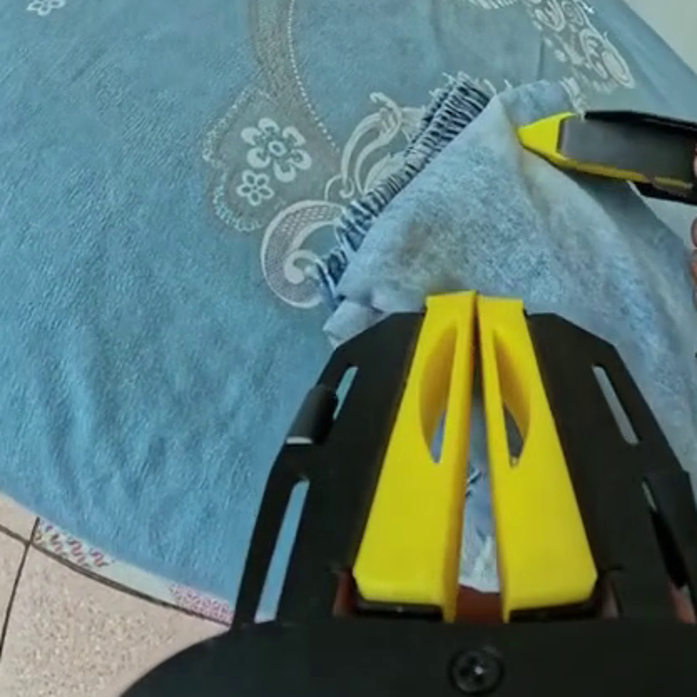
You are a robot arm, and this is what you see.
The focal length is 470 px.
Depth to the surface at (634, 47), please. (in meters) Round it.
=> Roughly 0.59 m from the viewpoint.
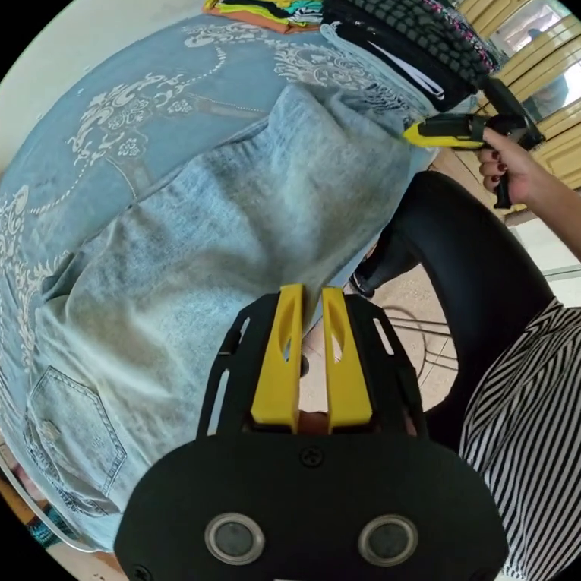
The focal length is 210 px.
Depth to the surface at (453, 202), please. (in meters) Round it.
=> Roughly 0.27 m from the viewpoint.
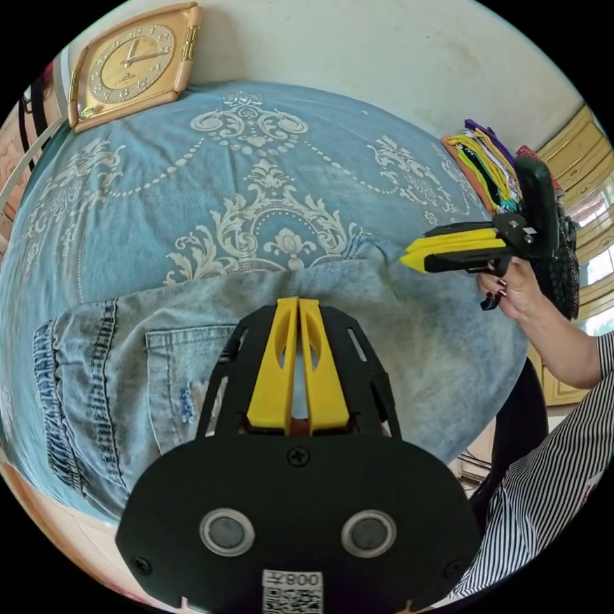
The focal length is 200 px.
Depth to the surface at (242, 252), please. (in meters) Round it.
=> Roughly 0.23 m from the viewpoint.
